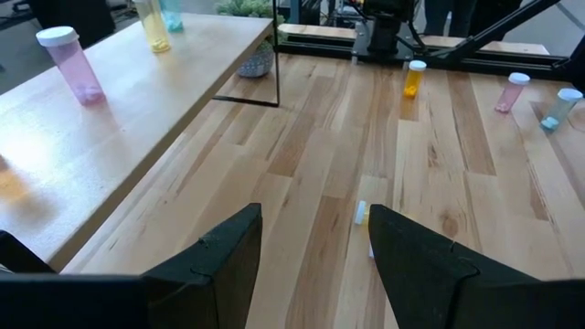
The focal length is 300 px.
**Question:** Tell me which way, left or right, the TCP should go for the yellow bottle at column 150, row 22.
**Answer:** Left.

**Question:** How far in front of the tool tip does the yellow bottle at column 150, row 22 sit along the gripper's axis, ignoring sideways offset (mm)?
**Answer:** Around 261 mm.

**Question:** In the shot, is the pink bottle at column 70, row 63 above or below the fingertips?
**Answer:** Above.

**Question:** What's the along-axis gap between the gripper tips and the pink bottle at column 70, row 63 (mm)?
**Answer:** Around 163 mm.

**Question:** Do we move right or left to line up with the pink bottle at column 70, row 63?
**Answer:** Left.

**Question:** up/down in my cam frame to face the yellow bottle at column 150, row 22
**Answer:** Up.

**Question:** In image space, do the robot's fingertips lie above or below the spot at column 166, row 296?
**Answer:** Above.

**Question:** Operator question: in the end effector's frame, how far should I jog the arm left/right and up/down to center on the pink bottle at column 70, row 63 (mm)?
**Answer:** Left: 199 mm; up: 53 mm.

